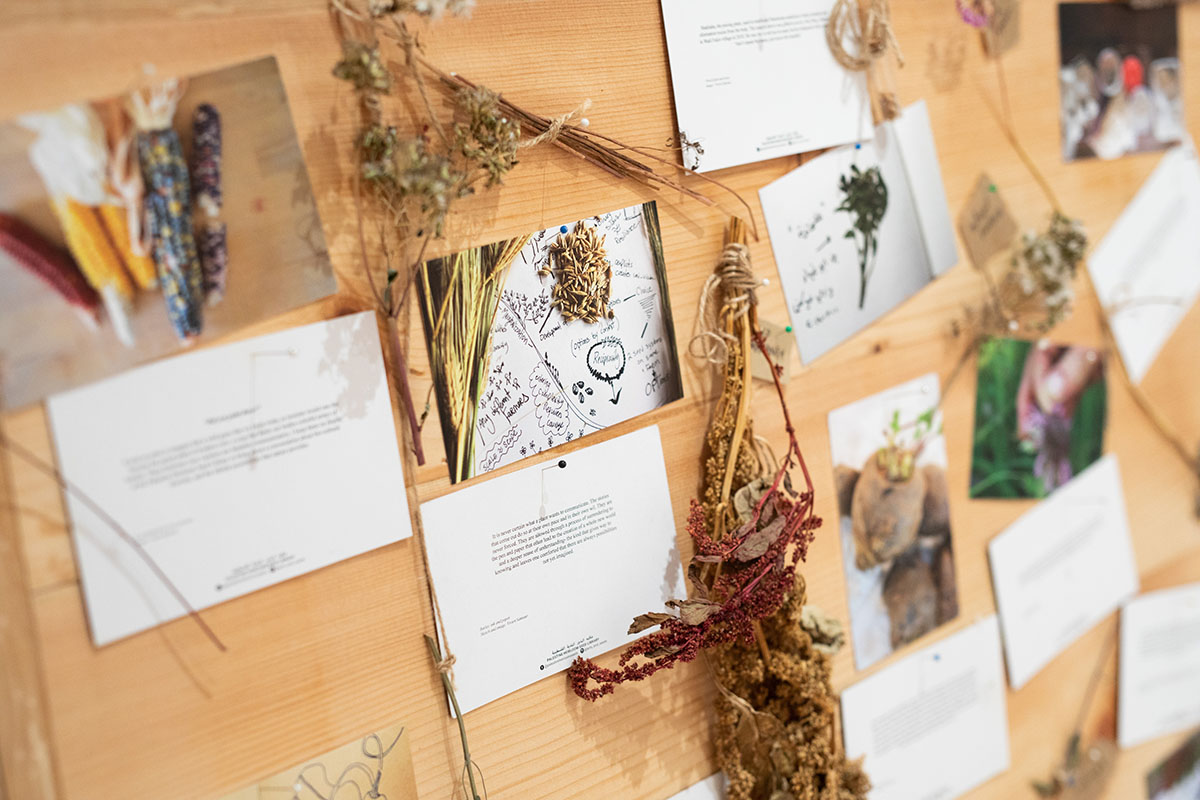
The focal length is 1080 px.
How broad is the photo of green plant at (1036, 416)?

0.108 m.

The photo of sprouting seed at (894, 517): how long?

0.156 m.

